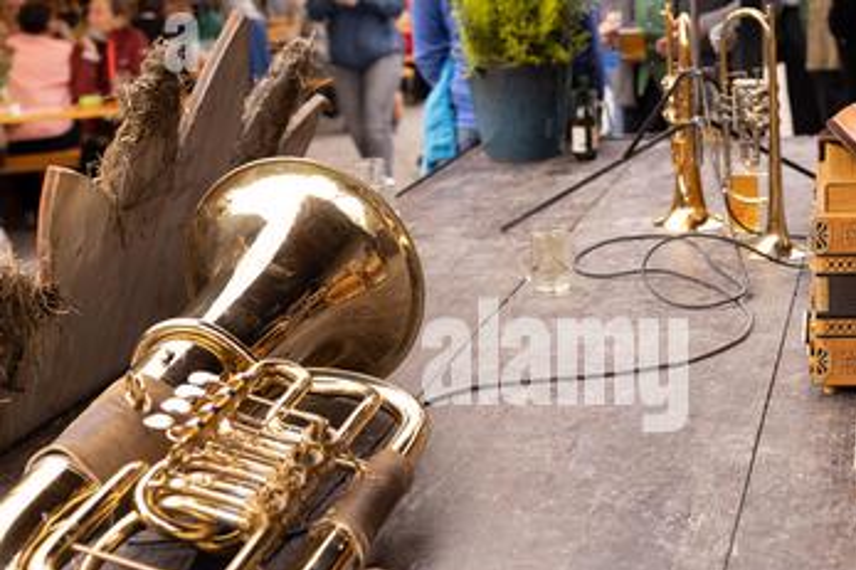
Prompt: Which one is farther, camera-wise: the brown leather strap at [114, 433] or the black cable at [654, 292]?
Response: black cable

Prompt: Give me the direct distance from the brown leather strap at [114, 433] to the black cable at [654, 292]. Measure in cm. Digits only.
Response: 115.9

